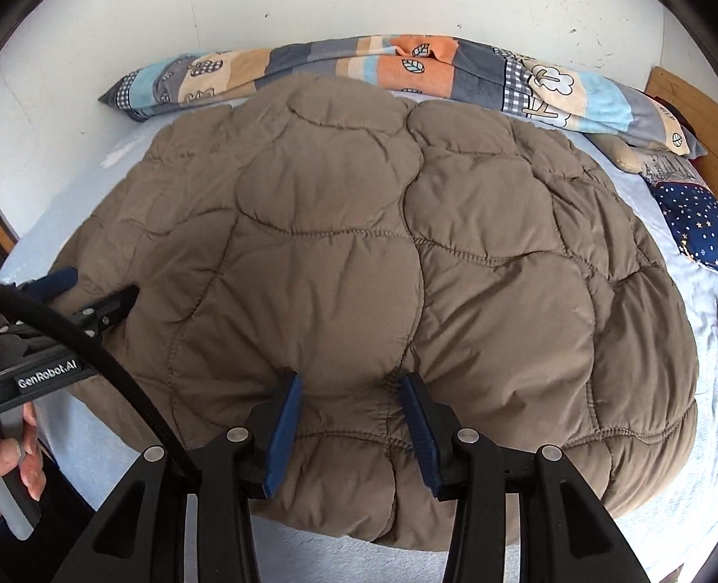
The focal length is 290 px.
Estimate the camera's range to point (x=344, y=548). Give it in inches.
Approx. 5 inches.
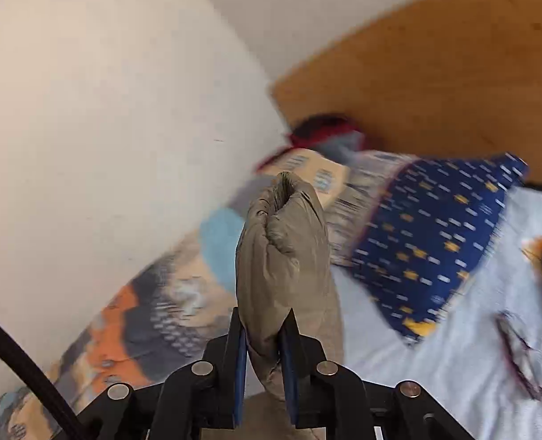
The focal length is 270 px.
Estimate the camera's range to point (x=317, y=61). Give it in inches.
Approx. 27 inches.
